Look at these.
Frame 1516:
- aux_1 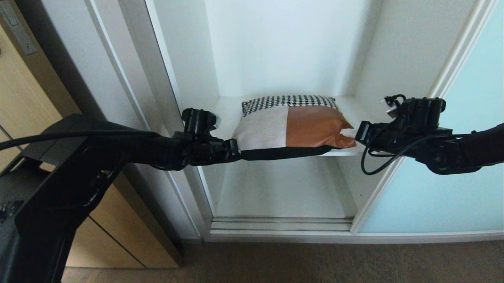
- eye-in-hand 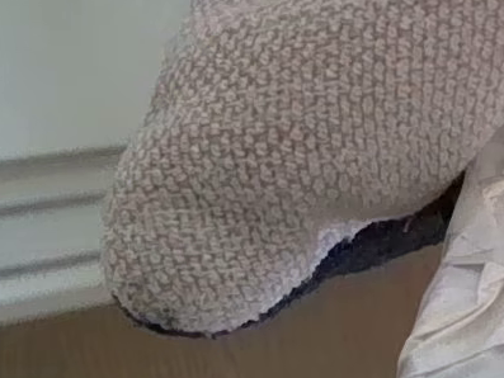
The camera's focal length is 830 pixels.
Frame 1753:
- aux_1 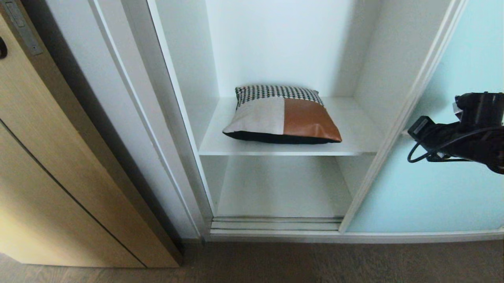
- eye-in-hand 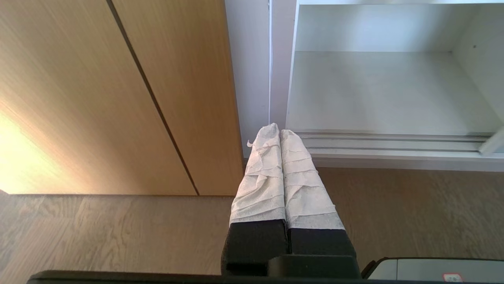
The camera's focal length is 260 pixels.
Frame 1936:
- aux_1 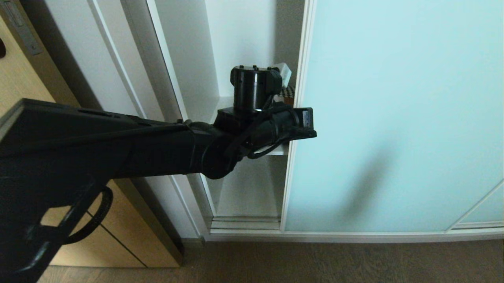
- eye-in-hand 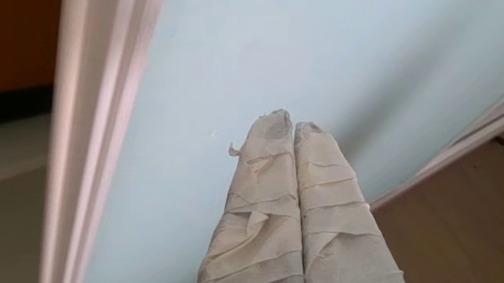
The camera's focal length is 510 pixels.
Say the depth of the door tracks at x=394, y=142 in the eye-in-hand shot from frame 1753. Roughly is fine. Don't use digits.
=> Eighty-nine centimetres.
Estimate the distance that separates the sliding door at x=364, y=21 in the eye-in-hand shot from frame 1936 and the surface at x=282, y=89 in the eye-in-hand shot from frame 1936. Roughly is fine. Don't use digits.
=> Seven centimetres.
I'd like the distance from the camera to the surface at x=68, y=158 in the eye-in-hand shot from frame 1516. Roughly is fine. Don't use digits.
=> Sixty-five centimetres.
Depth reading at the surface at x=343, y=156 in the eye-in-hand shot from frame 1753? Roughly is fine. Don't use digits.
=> Eighty-eight centimetres.
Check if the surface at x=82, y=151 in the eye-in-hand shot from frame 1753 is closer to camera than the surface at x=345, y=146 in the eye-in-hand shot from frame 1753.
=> Yep.
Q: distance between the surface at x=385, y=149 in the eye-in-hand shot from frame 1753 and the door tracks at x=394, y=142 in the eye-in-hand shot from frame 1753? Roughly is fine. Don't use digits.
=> Five centimetres.
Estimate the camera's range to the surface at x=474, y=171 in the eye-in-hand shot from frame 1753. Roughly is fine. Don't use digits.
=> Eighty-nine centimetres.
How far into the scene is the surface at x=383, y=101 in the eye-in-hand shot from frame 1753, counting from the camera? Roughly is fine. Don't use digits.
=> One hundred centimetres.
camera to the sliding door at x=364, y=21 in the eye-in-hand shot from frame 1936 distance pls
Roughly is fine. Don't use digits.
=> Thirty-four centimetres.
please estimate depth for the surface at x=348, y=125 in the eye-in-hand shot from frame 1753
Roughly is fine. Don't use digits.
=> Ninety-four centimetres.
